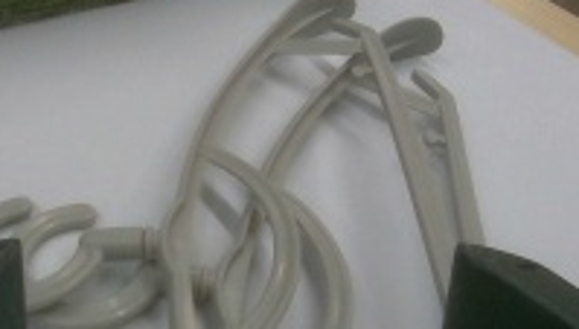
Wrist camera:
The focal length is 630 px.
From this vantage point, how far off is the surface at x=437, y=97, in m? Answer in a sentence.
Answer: The distance from the camera to the surface at x=437, y=97 is 0.361 meters.
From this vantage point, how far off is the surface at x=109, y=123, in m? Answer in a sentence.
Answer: The distance from the camera to the surface at x=109, y=123 is 0.304 meters.
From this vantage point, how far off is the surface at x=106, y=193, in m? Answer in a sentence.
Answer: The distance from the camera to the surface at x=106, y=193 is 0.269 meters.
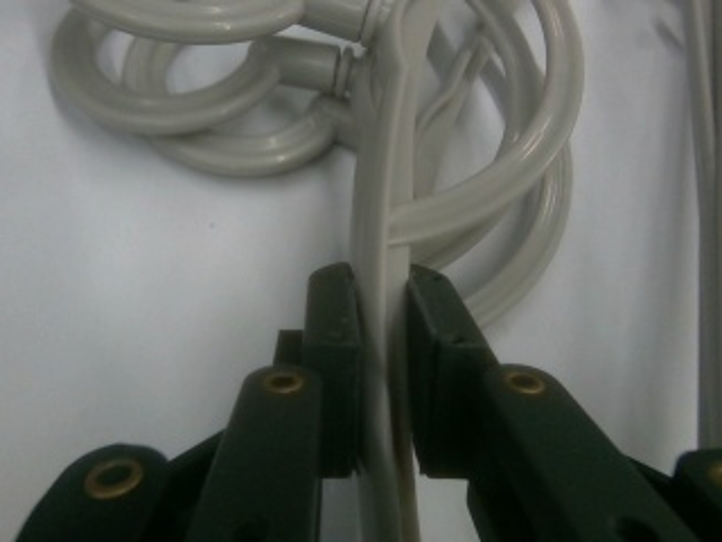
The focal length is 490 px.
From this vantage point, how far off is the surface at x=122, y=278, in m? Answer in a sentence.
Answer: The distance from the camera to the surface at x=122, y=278 is 0.119 meters.
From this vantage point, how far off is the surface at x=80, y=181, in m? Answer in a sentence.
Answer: The distance from the camera to the surface at x=80, y=181 is 0.123 meters.
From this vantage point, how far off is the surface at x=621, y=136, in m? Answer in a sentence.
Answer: The distance from the camera to the surface at x=621, y=136 is 0.185 meters.
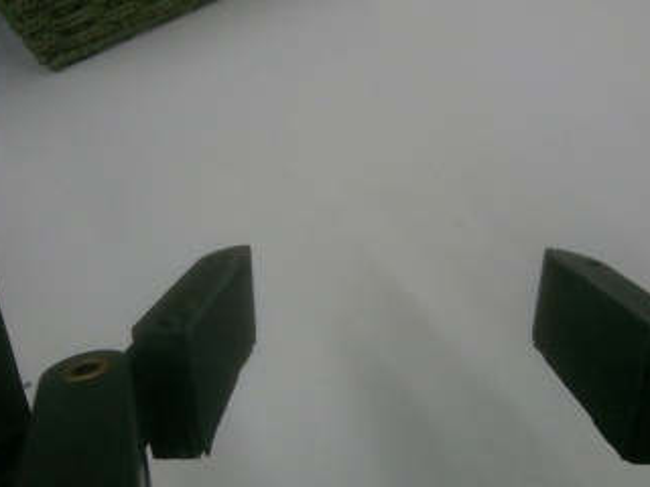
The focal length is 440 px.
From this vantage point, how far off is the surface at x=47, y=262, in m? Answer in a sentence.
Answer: The distance from the camera to the surface at x=47, y=262 is 0.229 meters.
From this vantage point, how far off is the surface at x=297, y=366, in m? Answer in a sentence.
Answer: The distance from the camera to the surface at x=297, y=366 is 0.182 meters.
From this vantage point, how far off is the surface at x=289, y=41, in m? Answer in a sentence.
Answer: The distance from the camera to the surface at x=289, y=41 is 0.307 meters.
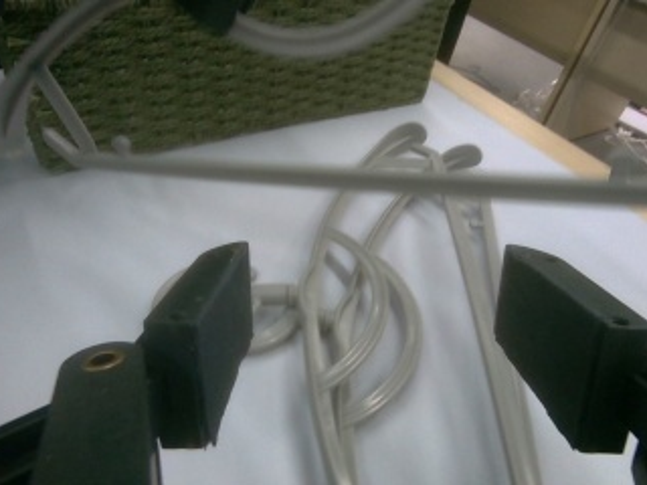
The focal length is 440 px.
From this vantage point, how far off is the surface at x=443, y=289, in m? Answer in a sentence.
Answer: The distance from the camera to the surface at x=443, y=289 is 0.296 meters.
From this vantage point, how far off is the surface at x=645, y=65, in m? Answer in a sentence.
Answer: The distance from the camera to the surface at x=645, y=65 is 1.392 meters.
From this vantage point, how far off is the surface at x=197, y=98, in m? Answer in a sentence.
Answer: The distance from the camera to the surface at x=197, y=98 is 0.351 meters.
